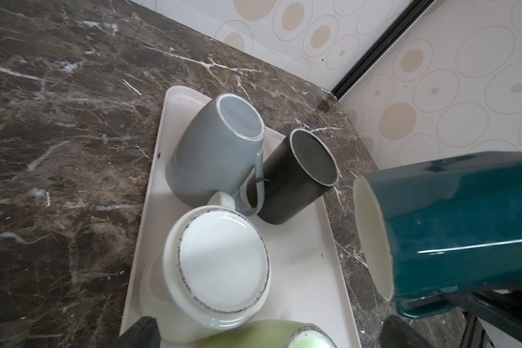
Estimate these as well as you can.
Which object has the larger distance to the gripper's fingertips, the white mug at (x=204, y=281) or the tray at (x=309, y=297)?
the tray
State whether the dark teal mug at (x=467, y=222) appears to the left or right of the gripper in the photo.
right
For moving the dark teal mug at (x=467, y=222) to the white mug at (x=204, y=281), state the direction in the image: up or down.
down
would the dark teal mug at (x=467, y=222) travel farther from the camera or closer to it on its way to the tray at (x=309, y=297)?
farther
